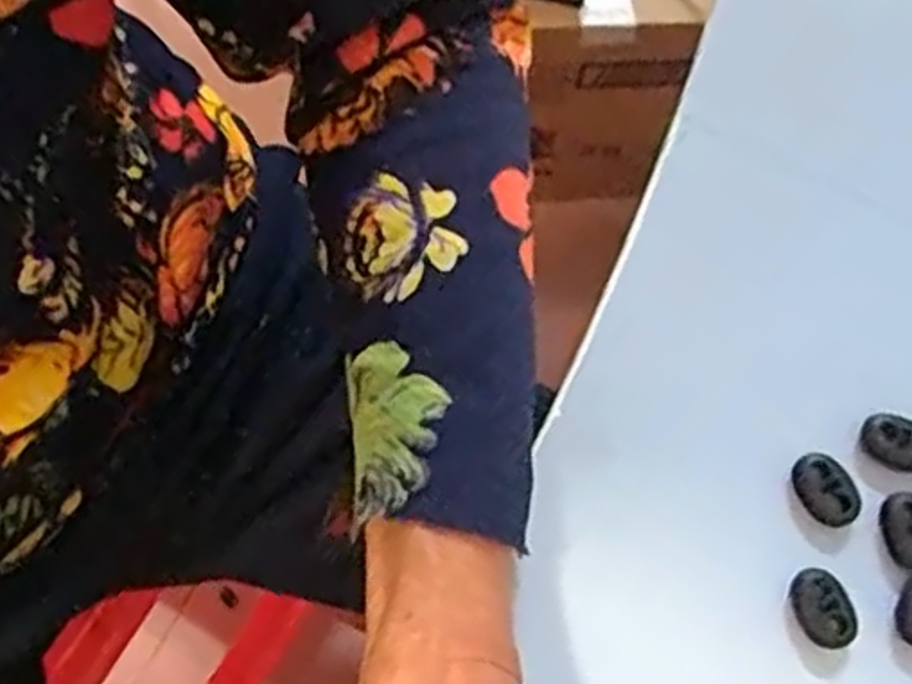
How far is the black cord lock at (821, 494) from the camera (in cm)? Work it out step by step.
Edges: (803, 455), (849, 524)
Physical span: about 2.4 cm
Span in the image = sqrt((849 - 803)^2 + (524 - 455)^2) = 83 px
Focal length: about 1050 px
Distance from the camera = focal length * physical span / span in the image = 1050 * 2.4 / 83 = 30.4 cm
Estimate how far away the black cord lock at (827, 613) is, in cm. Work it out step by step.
Edges: (802, 570), (843, 648)
Physical span: about 2.5 cm
Span in the image = sqrt((843 - 802)^2 + (648 - 570)^2) = 88 px
Distance from the camera = focal length * physical span / span in the image = 1050 * 2.5 / 88 = 29.8 cm
